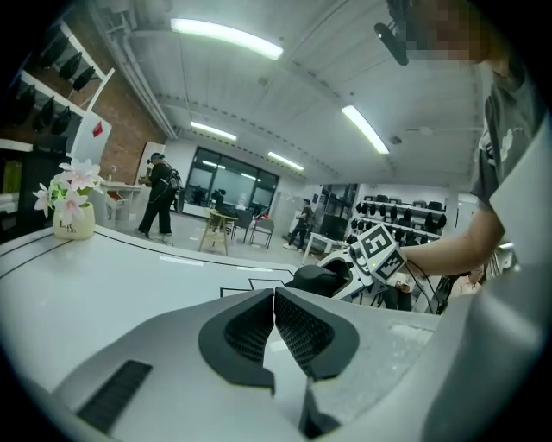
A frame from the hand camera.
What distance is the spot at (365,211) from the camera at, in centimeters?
266.2
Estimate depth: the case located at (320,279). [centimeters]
23.1
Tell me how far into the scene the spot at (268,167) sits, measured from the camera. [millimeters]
4598
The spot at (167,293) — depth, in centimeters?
17.1
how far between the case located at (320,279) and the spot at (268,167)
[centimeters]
486.8
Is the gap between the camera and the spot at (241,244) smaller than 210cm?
nope
